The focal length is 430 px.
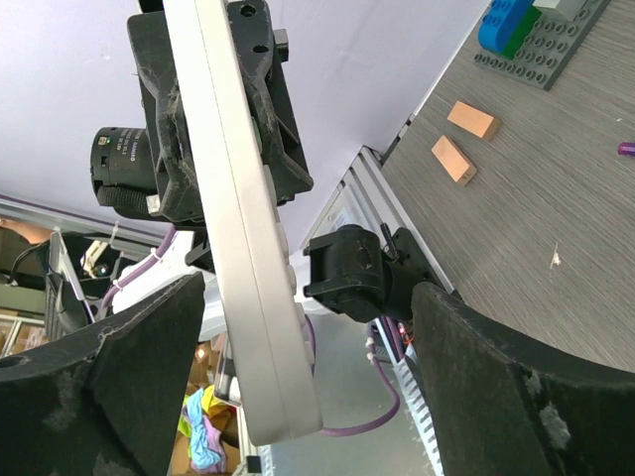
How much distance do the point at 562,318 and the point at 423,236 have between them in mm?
208

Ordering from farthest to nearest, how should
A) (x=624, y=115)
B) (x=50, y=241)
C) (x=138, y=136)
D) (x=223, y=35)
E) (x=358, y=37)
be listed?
(x=50, y=241)
(x=358, y=37)
(x=624, y=115)
(x=138, y=136)
(x=223, y=35)

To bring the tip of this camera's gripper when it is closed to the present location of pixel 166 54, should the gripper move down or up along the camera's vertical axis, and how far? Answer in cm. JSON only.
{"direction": "up", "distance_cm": 9.8}

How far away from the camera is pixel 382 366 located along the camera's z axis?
0.539 meters

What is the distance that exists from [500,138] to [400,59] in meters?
0.250

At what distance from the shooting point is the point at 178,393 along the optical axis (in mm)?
122

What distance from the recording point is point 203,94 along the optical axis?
128 mm

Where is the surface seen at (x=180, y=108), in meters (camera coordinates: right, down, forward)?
(-0.042, -0.040, 0.130)

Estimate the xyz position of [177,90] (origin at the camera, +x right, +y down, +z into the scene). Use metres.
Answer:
(-0.049, -0.052, 0.149)

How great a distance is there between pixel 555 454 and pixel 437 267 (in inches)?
17.78

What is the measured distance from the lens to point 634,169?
13.34 inches

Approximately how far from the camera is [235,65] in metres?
0.131

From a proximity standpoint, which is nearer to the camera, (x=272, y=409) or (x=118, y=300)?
(x=272, y=409)

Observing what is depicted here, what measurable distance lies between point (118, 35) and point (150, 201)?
14.30 inches

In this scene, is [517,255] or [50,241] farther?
[50,241]

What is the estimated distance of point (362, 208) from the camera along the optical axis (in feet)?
2.235

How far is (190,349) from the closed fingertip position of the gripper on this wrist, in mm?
43

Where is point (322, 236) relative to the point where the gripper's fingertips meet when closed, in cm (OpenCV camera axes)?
(1.0, -1.9, 30.3)

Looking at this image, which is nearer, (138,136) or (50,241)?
(138,136)

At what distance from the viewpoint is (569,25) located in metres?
0.418

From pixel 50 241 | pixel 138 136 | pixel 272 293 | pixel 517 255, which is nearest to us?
pixel 272 293

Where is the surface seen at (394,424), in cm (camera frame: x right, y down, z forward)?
(8.8, 21.5, 49.2)

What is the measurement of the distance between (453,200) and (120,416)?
0.475 meters

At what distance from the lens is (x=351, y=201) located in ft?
2.347

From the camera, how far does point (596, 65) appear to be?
1.281 feet

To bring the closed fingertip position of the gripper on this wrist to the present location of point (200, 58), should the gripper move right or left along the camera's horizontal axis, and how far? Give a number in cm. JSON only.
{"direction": "left", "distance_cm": 3.2}

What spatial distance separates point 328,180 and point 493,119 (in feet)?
1.120
